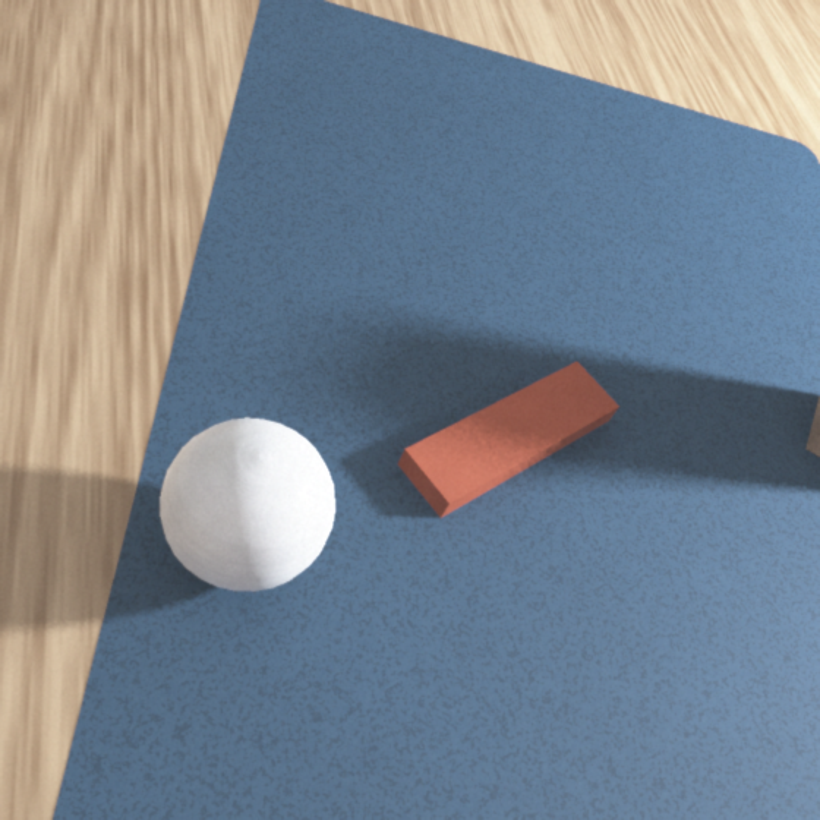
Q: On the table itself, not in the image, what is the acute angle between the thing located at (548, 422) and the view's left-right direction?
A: 39°
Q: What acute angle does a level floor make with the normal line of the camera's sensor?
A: 49°
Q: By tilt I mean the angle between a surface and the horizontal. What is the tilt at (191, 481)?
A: 50°
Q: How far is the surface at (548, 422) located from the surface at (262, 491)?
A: 180 millimeters
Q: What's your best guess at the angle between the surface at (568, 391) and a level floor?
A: 0°
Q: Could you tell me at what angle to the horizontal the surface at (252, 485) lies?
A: 22°
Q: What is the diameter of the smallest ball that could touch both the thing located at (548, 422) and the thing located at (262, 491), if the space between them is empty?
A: 58 millimeters
